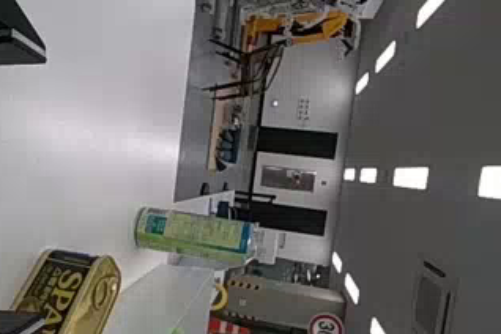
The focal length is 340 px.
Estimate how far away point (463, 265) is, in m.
3.134
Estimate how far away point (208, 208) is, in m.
1.445
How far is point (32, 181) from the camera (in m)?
0.249
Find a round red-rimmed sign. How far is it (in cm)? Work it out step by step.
Location: (323, 330)
Edge pixels: (308, 330), (344, 330)
Span in pixels = 344 - 308 = 36 px
Physical span ~ 46.2 cm
Depth = focal length * physical span / span in pixels = 340 * 46.2 / 36 = 436.3 cm
